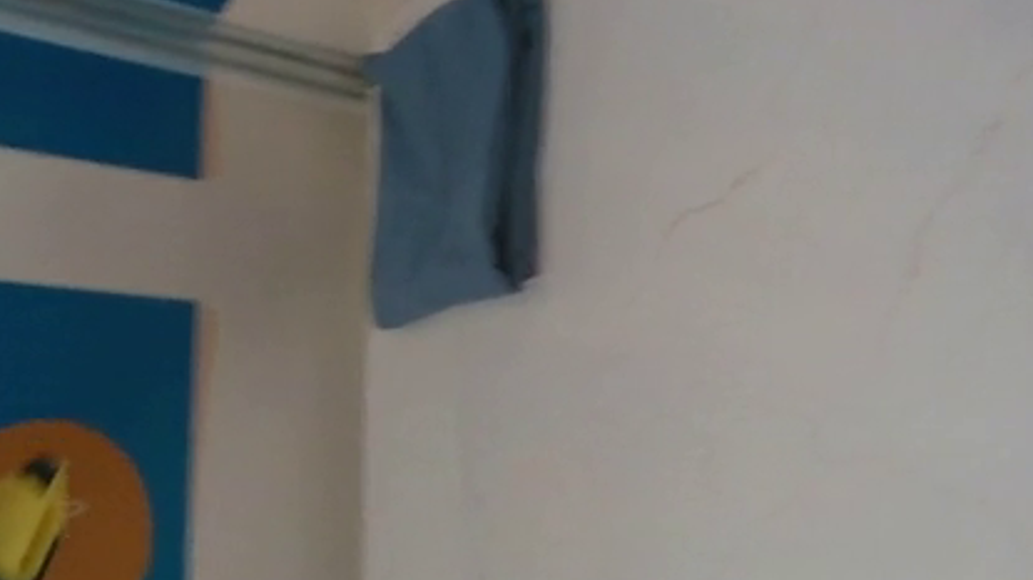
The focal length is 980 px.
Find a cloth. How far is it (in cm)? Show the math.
Location: (464, 83)
Opposite edges: (455, 0), (462, 301)
Size in pixels = √((462 − 455)² + (301 − 0)²) = 301 px
True size ≈ 21.4 cm
Depth = focal length × true size / size in pixels = 980 × 21.4 / 301 = 69.7 cm
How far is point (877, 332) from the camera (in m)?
0.412
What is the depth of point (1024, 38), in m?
0.369
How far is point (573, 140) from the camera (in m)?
0.614
